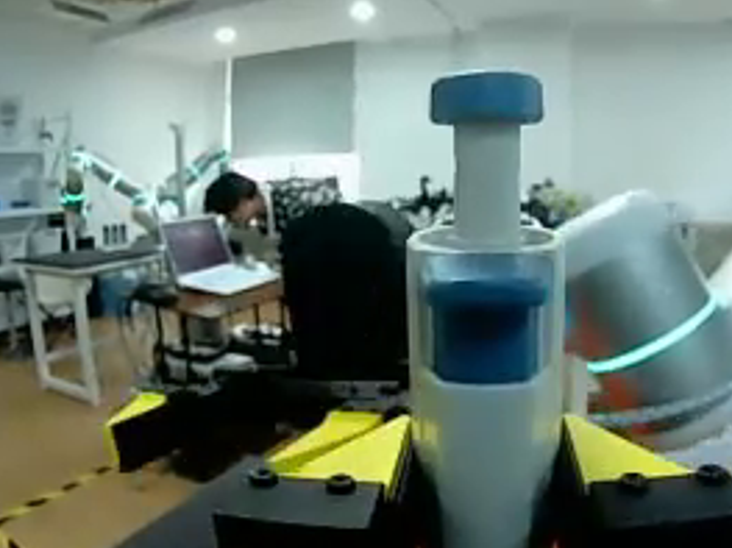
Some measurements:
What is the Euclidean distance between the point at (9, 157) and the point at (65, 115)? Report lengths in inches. 24.5 in
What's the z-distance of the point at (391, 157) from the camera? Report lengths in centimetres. 554.5 cm
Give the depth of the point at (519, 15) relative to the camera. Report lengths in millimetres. 4613 mm
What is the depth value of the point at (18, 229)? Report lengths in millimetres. 4248 mm
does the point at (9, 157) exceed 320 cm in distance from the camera Yep
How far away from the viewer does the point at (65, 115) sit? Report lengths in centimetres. 453.4 cm
